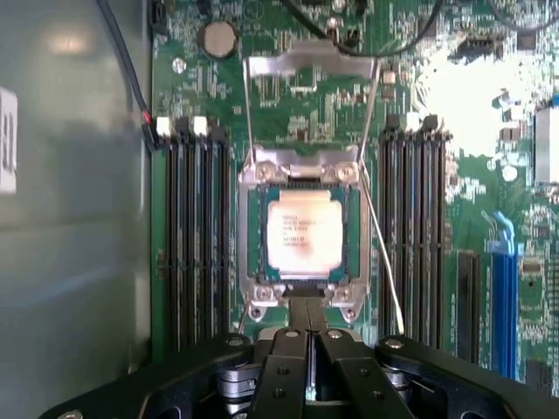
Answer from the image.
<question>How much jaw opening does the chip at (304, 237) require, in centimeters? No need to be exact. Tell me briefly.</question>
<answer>The chip at (304, 237) is roughly 4 cm across.</answer>
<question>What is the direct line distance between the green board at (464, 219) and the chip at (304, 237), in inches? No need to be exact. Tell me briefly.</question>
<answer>distance from the green board at (464, 219) to the chip at (304, 237) is roughly 4 in</answer>
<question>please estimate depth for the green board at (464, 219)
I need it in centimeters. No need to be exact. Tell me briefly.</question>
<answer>The green board at (464, 219) is at a depth of 20 cm.</answer>
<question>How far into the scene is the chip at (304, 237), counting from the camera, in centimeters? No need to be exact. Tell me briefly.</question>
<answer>The estimated depth of the chip at (304, 237) from the camera is 19 cm.</answer>
